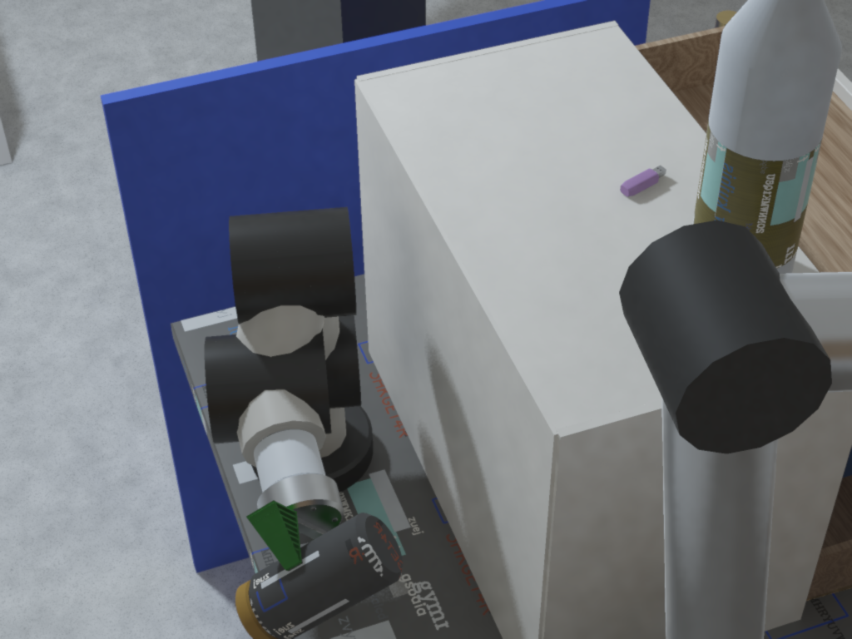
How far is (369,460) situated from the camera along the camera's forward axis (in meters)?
1.605

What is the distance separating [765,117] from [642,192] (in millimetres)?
251

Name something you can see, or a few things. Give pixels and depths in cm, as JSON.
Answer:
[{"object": "plug", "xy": [642, 180], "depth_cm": 133.1}]

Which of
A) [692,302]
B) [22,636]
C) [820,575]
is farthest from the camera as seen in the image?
[22,636]

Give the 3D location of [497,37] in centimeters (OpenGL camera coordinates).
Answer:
(9.2, 36.7, -192.2)

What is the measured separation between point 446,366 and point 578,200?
20.4 centimetres

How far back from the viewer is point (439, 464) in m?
1.528

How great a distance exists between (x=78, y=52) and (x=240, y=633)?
1717 mm

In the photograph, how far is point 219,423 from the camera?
137.4 cm

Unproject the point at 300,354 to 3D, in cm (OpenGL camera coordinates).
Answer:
(-11.7, -3.2, -137.7)

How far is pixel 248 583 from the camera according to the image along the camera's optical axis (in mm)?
1306

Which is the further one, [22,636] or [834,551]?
[22,636]

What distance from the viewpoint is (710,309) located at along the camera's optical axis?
0.840 meters

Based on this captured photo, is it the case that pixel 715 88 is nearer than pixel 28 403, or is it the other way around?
pixel 715 88

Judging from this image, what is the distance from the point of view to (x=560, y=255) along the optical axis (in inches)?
50.31

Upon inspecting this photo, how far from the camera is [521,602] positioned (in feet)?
4.428

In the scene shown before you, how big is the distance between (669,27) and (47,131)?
58.71 inches

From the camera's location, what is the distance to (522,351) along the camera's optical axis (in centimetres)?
119.5
